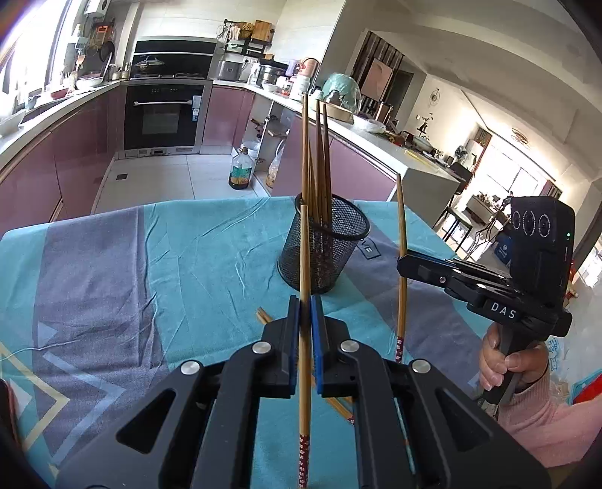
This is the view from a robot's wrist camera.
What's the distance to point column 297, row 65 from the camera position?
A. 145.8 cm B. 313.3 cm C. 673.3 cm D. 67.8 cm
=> A
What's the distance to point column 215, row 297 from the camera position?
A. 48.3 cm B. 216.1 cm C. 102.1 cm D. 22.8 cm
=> D
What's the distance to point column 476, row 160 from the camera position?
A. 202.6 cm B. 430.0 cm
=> B
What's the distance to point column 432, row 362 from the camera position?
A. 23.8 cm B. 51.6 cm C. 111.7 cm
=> A
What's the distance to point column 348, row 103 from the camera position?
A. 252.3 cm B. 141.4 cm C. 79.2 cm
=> B
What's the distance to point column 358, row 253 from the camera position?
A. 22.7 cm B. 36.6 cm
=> B
